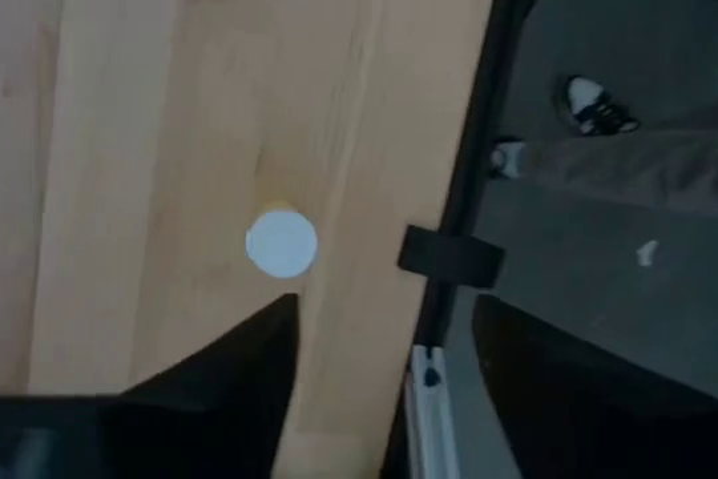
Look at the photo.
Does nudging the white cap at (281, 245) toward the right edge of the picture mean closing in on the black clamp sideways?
Yes
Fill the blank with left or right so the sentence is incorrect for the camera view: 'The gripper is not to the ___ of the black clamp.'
Left
